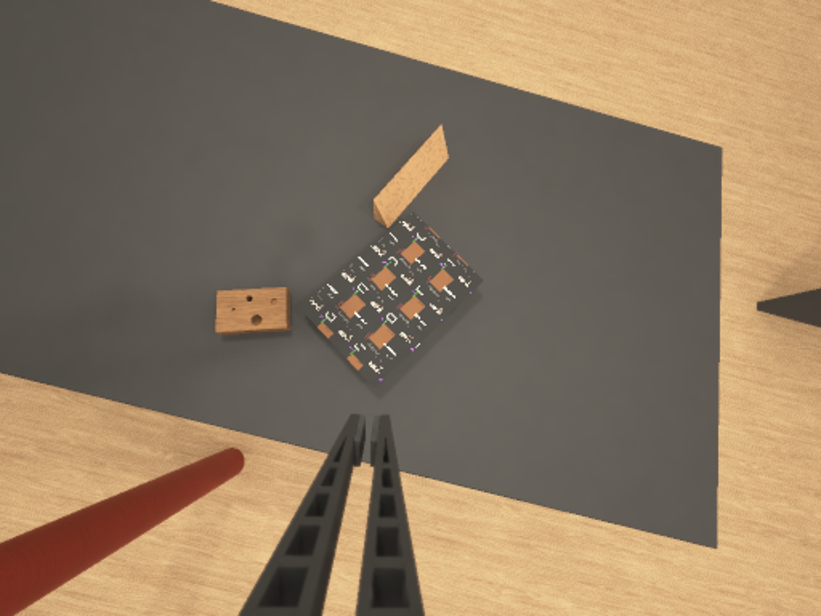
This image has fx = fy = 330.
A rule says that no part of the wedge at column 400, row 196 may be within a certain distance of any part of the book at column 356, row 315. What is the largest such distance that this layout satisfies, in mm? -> 14mm
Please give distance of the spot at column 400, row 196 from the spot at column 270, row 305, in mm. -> 220mm
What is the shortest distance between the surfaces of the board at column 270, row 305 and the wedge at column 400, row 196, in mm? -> 150mm
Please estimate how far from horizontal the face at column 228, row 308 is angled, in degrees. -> 1 deg
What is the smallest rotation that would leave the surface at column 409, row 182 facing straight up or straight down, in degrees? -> 63 deg
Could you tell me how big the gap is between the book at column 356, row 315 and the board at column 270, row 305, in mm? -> 18mm
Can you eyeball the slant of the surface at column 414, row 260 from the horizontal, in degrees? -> 0 deg
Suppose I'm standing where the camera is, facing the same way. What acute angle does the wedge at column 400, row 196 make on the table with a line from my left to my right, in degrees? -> 53 deg
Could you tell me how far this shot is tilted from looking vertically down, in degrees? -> 14 deg
